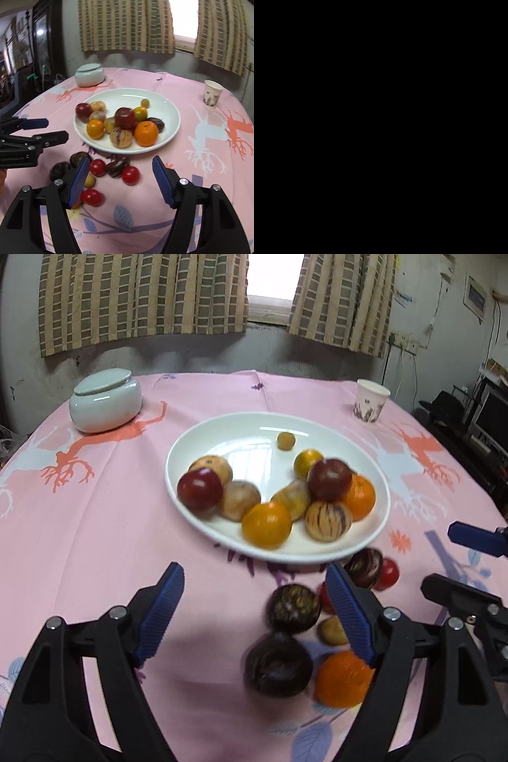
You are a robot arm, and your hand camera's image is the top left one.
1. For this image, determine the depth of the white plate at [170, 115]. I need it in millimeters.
Approx. 295 mm.
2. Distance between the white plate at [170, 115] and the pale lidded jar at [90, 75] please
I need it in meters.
Approx. 0.359 m.
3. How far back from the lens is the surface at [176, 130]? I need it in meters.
Approx. 0.227 m.
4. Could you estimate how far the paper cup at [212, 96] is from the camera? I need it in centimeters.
Approx. 31.3 cm.
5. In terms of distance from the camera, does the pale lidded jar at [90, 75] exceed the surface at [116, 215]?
Yes.
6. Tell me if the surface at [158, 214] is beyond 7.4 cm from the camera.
Yes.
